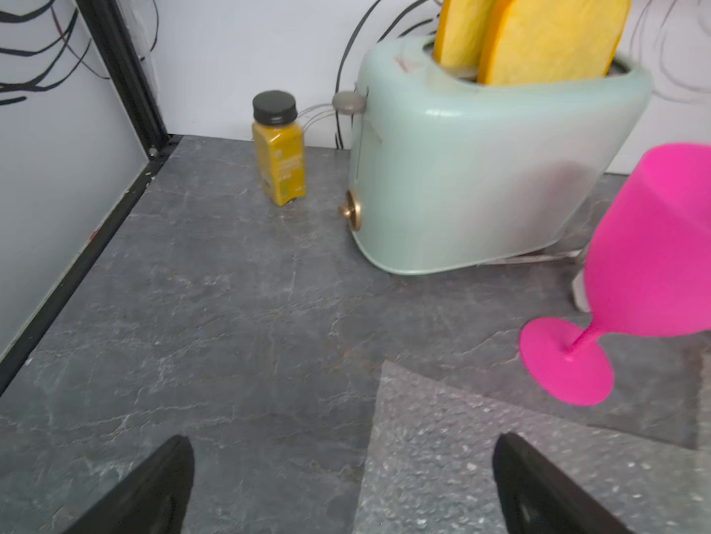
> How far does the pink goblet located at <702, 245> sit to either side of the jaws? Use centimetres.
17.1 cm to the right.
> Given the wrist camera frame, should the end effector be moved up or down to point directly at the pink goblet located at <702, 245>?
Up.
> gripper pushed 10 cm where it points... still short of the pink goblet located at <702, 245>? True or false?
False.
